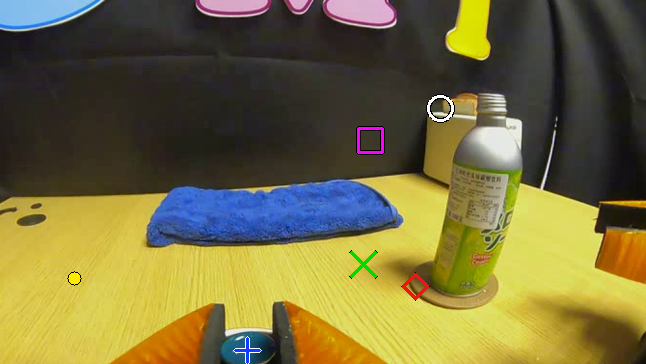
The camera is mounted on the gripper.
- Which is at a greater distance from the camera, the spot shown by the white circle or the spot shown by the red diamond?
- the spot shown by the white circle
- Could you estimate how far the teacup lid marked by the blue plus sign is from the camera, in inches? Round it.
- approximately 4 in
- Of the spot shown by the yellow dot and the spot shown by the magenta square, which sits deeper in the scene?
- the spot shown by the magenta square
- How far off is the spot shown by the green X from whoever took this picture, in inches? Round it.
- approximately 13 in
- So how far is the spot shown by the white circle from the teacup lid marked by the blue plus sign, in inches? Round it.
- approximately 29 in
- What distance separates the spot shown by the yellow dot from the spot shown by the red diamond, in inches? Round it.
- approximately 14 in
